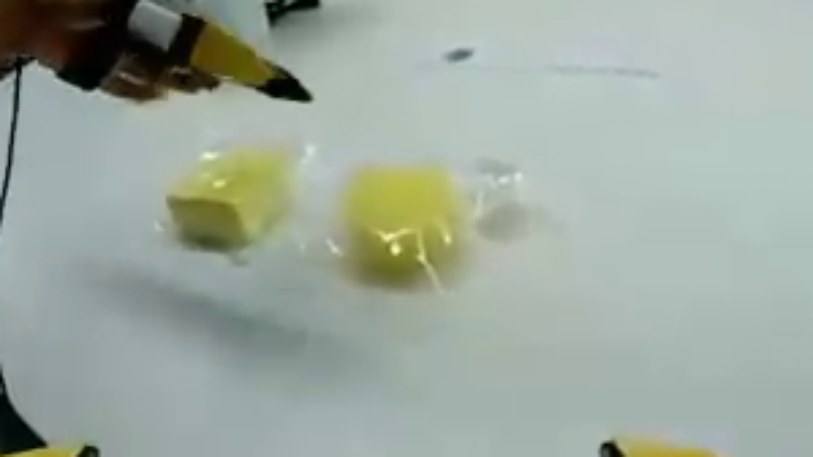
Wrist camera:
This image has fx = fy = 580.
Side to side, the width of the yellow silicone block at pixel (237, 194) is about 10.3 cm.
